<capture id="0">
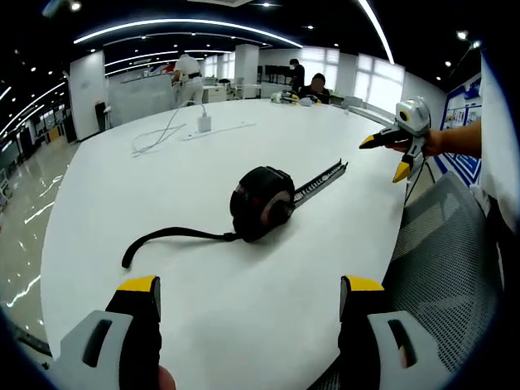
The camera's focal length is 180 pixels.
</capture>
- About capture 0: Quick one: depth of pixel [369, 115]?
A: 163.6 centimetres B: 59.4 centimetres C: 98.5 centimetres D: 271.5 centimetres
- D
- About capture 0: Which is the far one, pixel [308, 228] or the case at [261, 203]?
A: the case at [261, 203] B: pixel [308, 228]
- B
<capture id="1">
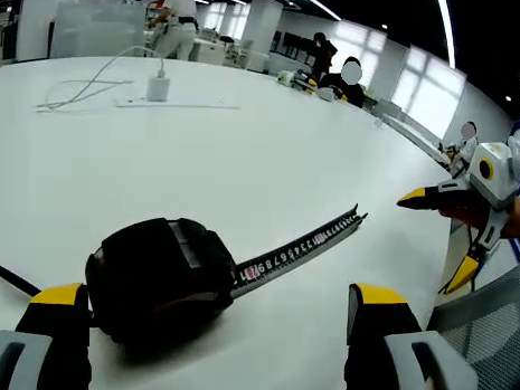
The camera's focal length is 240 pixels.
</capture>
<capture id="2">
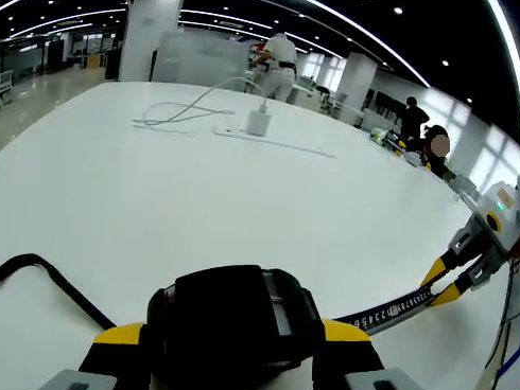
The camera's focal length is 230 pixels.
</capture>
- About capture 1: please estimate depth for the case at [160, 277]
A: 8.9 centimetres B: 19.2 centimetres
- A
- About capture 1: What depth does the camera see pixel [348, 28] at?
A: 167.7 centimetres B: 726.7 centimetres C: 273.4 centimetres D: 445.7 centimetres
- D
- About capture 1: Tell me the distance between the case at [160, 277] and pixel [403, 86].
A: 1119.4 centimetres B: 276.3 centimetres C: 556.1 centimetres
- C
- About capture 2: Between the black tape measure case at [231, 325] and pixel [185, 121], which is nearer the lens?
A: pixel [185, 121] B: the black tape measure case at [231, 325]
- B
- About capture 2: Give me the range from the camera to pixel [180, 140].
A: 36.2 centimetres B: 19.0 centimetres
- A
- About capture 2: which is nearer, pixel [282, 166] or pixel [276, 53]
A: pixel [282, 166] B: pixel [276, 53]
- A
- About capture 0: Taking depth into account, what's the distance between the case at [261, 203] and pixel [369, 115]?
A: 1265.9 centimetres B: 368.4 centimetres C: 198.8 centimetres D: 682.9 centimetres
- B
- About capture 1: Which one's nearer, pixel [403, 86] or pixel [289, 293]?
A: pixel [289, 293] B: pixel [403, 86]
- A
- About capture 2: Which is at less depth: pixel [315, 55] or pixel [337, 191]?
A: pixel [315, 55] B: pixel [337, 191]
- B
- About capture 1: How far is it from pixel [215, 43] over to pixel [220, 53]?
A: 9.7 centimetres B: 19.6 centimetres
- B
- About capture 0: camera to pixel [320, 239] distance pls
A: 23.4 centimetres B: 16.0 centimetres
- A
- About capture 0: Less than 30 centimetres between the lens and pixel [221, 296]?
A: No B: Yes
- B
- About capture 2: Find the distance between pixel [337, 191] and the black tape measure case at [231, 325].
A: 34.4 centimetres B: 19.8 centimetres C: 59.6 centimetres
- A
